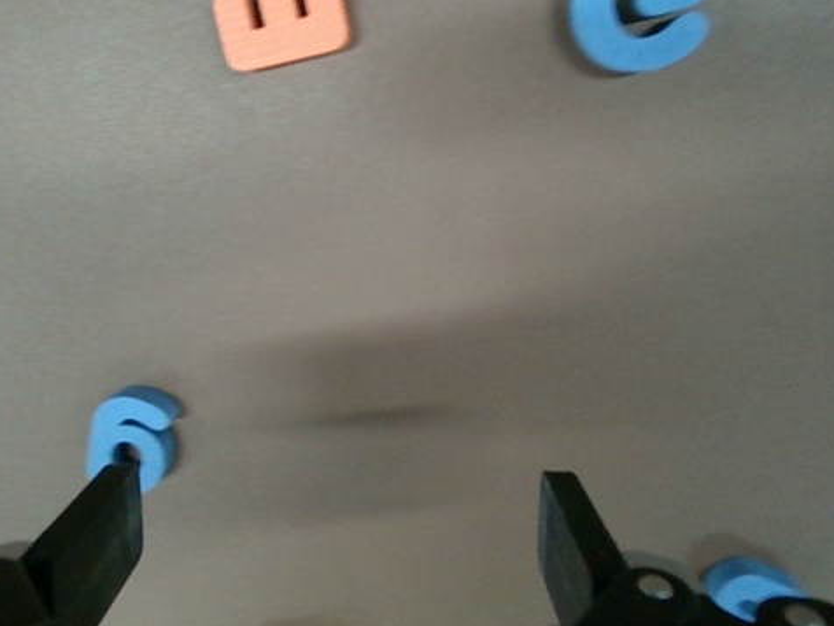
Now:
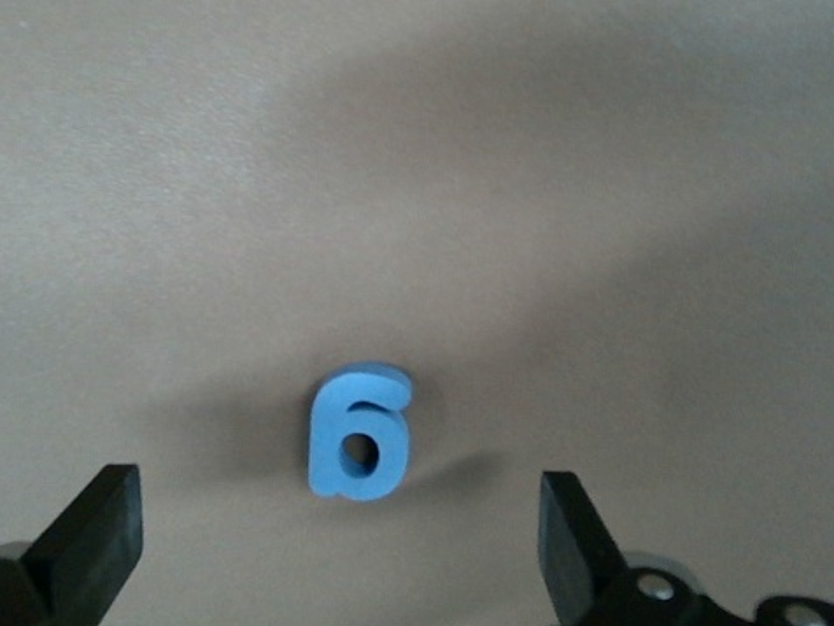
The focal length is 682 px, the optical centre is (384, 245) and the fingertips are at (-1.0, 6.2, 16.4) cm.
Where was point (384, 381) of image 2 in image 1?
[150, 407]
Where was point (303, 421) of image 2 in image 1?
[92, 424]
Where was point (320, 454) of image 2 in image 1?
[96, 453]
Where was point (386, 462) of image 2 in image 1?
[146, 466]
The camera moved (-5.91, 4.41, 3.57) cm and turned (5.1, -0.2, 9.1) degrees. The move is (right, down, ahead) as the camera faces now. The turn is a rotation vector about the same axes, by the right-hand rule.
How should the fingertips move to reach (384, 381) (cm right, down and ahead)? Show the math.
Match in image 1: (150, 407)
Lens distortion: small
With the camera's turn undone = (150, 407) rotated by (-5.1, 0.2, -9.1) degrees = (180, 508)
Shift in x = 180 - 384 = -204 px
Pixels from centre = 180 - 384 = -204 px
Depth = (focal length * move right - pixels from centre * move ahead) / shift = (682 * (-5.91) - (-204) * 3.57) / (-204) = (-4030.62 - (-728.28)) / (-204) = -3302.34 / (-204) = 16.2 cm
Right of the camera = (x - centre x) * depth / focal length = (384 - 384) * 16.2 / 682 = 0.0 cm
Down from the camera = (y - centre y) * depth / focal length = (381 - 245) * 16.2 / 682 = 3.2 cm
From the fingertips = (right, down, depth) - fingertips = (0.0, 3.2, 16.2) - (-1.0, 6.2, 16.4) = (1.0, -3.0, -0.2) cm
If I closed now, would that point be between the fingertips? no
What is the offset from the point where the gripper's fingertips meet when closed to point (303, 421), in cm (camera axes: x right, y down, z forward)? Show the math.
Match in image 1: (92, 424)
Lens distortion: small
With the camera's turn undone = (92, 424) rotated by (-5.1, 0.2, -9.1) degrees = (124, 536)
Shift in x = 124 - 303 = -179 px
Pixels from centre = 124 - 384 = -260 px
Depth = (focal length * move right - pixels from centre * move ahead) / shift = (682 * (-5.91) - (-260) * 3.57) / (-179) = (-4030.62 - (-928.2)) / (-179) = -3102.42 / (-179) = 17.3 cm
Right of the camera = (x - centre x) * depth / focal length = (303 - 384) * 17.3 / 682 = -2.1 cm
Down from the camera = (y - centre y) * depth / focal length = (421 - 245) * 17.3 / 682 = 4.5 cm
From the fingertips = (right, down, depth) - fingertips = (-2.1, 4.5, 17.3) - (-1.0, 6.2, 16.4) = (-1.1, -1.7, 0.9) cm
If I closed now, would that point be between the fingertips? maybe
